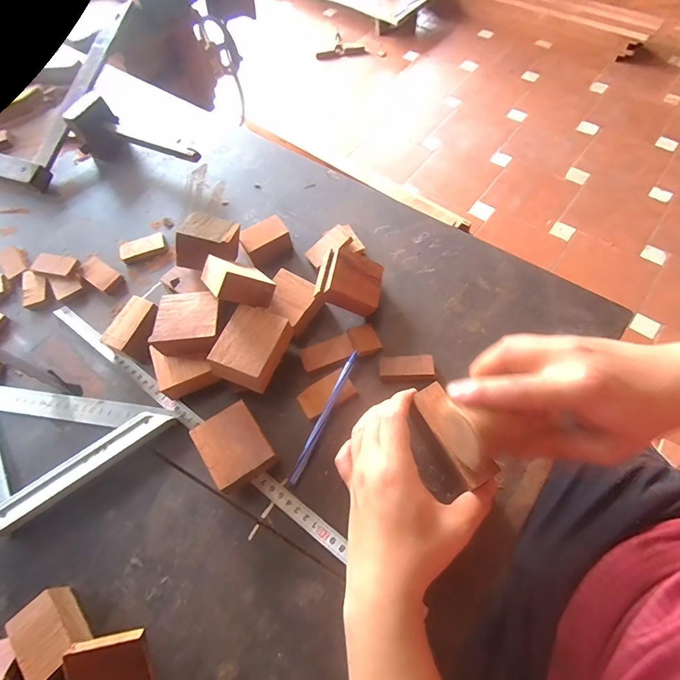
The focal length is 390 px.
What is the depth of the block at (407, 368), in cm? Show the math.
Endpoints: (379, 371), (435, 366)
Real size ~ 5.6 cm
Size in the image = sqrt((435 - 379)**2 + (371 - 366)**2) = 56 px
Depth = focal length * real size / size in the image = 390 * 5.6 / 56 = 39.0 cm
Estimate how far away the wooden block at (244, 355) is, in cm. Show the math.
Endpoints: (269, 311), (231, 382)
Real size ~ 7.7 cm
Size in the image = sqrt((269 - 231)**2 + (382 - 311)**2) = 81 px
Depth = focal length * real size / size in the image = 390 * 7.7 / 81 = 37.1 cm
